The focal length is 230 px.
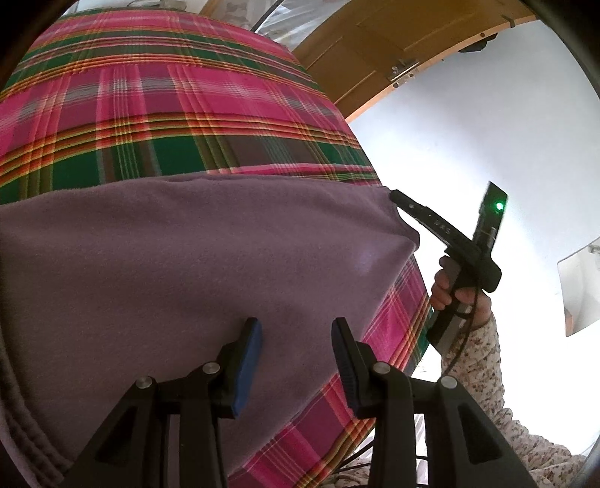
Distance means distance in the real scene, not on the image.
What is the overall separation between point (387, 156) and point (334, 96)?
44.8 cm

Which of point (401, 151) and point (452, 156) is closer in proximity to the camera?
point (452, 156)

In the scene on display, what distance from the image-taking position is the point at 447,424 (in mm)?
47

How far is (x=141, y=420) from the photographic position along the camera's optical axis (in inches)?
1.85

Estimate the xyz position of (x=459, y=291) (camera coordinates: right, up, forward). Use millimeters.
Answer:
(180, -32, 209)

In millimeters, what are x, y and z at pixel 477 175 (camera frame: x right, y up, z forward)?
(876, 427, 808)

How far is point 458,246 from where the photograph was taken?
19.2cm

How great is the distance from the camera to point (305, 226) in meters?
0.176

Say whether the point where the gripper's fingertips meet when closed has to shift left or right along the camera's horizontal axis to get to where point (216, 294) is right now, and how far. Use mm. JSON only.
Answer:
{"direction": "left", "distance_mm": 43}

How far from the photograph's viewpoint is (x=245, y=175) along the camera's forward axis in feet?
0.506

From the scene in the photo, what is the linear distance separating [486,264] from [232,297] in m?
0.238

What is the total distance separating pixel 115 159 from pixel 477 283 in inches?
13.03

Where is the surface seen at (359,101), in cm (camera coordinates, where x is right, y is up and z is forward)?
(28.8, 75.2, 84.9)

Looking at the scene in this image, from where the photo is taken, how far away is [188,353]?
0.099 metres

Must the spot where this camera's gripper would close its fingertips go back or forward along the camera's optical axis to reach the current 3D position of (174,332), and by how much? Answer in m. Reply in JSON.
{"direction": "back", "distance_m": 0.033}

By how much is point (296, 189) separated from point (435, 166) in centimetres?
114.1

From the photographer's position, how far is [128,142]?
0.357 feet

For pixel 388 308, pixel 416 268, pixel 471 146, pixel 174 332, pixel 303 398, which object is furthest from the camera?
pixel 471 146

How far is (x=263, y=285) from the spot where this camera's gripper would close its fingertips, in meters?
0.030

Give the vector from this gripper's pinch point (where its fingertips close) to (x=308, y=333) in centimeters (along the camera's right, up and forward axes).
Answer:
(0.7, -1.1, 1.4)

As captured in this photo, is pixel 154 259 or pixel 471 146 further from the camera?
pixel 471 146

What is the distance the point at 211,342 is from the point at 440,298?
0.791 ft

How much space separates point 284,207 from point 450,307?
0.710 ft

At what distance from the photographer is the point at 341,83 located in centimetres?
92.0

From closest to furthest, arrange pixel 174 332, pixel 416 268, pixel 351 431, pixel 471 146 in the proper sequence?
pixel 174 332 < pixel 351 431 < pixel 416 268 < pixel 471 146

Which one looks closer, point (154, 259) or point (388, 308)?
point (154, 259)

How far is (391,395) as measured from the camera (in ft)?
0.203
